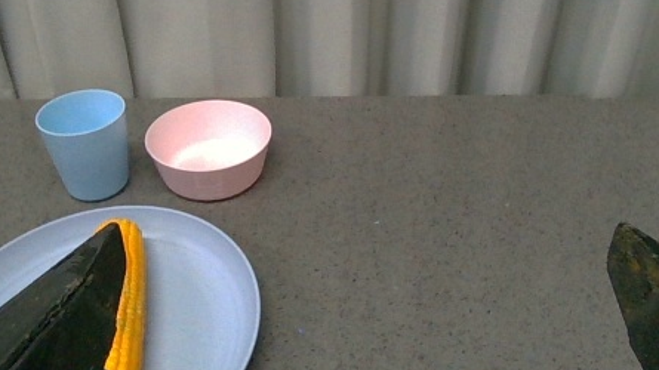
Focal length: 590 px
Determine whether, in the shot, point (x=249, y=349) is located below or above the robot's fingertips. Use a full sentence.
Point (x=249, y=349) appears below the robot's fingertips in the shot.
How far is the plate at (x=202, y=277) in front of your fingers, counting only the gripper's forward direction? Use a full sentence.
The forward distance from the fingertips along the tool axis to the plate at (x=202, y=277) is 24.5 centimeters.
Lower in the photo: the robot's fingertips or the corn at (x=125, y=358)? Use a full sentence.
In the photo, the corn at (x=125, y=358) appears lower than the robot's fingertips.
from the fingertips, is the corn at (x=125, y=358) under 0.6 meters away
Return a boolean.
True
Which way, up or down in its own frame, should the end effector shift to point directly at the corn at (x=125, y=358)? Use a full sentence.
To aim directly at the corn at (x=125, y=358), the end effector must shift, in its own frame, down.
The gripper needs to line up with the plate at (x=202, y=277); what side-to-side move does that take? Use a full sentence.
The left/right displacement of the plate at (x=202, y=277) relative to the tool tip is 8.7 centimeters to the left.
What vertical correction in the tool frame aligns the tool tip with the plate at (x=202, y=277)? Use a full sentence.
The up/down move of the end effector in its own frame that lines it up with the plate at (x=202, y=277) is 26.6 centimeters down.
